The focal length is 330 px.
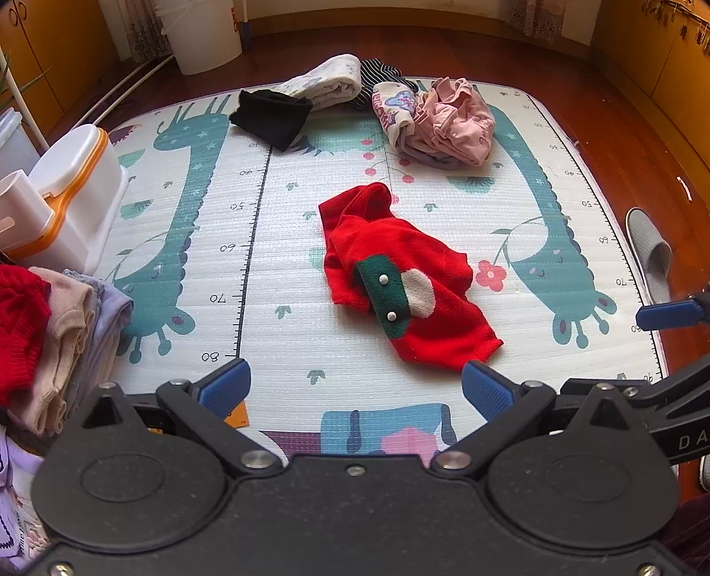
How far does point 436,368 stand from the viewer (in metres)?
0.450

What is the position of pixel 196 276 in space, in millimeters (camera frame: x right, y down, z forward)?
(-284, -15, 537)

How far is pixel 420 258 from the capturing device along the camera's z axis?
1.522 ft

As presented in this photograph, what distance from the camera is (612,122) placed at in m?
0.803

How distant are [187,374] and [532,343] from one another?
539mm

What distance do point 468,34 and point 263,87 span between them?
39.62 inches

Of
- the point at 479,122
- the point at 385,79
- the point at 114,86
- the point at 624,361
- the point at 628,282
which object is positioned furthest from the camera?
the point at 114,86

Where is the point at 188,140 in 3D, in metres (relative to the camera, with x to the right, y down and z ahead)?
(-0.453, -0.389, 0.746)

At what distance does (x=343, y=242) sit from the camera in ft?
1.602

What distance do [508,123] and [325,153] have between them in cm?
49.4

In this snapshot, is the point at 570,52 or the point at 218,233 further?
the point at 570,52

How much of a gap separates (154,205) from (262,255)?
33.4 cm

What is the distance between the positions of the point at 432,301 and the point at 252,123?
23.94 inches

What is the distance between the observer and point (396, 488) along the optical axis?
5.3 cm

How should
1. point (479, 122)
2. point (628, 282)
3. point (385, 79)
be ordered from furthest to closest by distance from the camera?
point (385, 79)
point (479, 122)
point (628, 282)

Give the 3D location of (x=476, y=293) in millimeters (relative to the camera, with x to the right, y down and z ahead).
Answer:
(190, 13, 504)

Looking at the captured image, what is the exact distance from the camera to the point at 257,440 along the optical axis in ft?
1.334

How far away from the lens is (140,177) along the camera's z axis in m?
0.692

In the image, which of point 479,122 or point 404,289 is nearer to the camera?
point 404,289

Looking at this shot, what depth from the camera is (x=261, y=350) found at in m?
0.471

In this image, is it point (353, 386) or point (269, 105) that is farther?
point (269, 105)

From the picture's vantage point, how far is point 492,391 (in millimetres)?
112

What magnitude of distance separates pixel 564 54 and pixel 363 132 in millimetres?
1400
